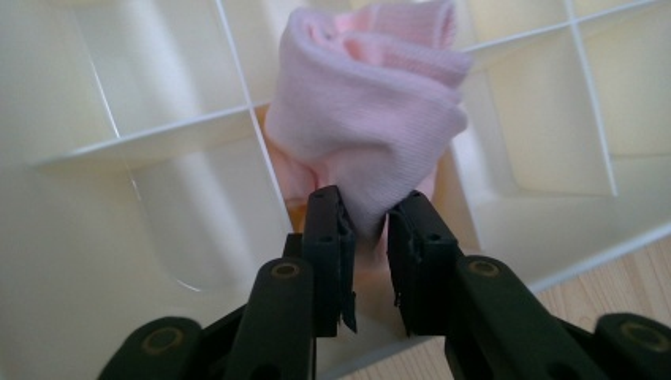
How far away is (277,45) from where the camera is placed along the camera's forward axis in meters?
0.14

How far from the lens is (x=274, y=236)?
14.5cm

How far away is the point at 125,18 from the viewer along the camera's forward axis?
0.13m

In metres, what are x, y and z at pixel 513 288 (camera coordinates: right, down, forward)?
(0.032, 0.018, 0.062)

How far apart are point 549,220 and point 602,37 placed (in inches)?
4.14

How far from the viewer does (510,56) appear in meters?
0.14

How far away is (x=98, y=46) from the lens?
130 mm

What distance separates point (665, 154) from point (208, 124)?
0.19 m

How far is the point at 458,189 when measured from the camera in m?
0.15

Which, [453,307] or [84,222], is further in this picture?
[84,222]

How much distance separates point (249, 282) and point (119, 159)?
68 millimetres

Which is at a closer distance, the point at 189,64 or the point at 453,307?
the point at 453,307

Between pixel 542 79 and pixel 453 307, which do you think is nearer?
pixel 453 307

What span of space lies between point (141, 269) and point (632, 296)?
245 mm

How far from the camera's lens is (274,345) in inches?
1.97

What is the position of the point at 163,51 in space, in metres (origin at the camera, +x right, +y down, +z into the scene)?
(-0.068, -0.055, 0.135)

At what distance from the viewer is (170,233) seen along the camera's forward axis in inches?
5.37
